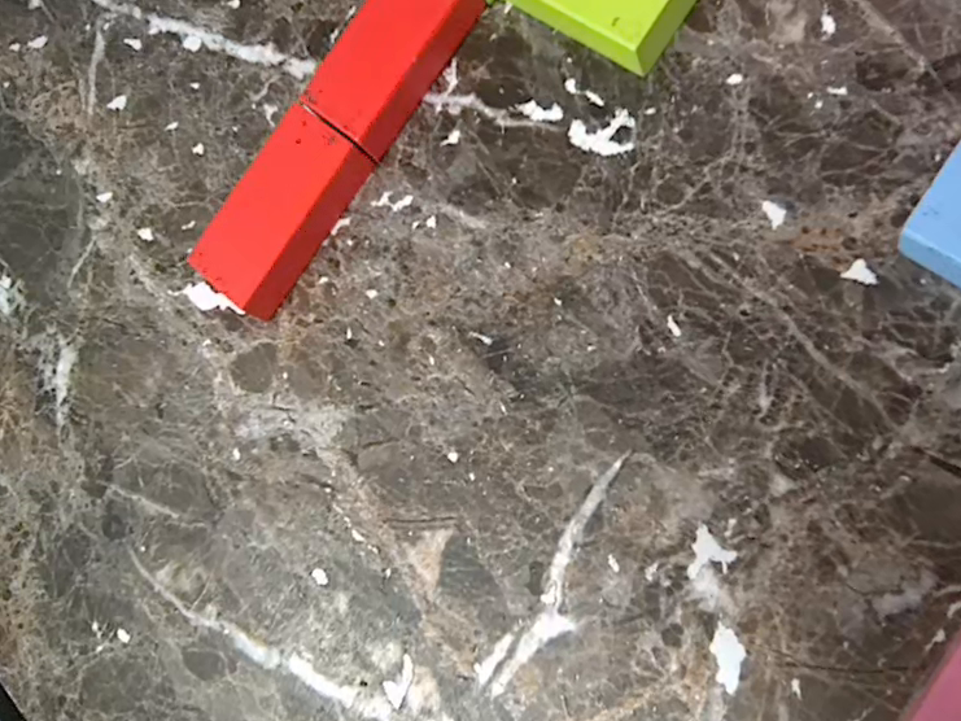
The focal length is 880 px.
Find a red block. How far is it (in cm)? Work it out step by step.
Position in the image: (418, 14)
Opposite edges: (351, 21), (434, 78)
Apparent size = √((434 − 351)² + (78 − 21)²) = 101 px
True size ≈ 3.3 cm
Depth = focal length × true size ÷ apparent size = 880 × 3.3 ÷ 101 = 28.8 cm
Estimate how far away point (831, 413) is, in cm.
22.7
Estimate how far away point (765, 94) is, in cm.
25.1
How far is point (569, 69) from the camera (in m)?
0.273
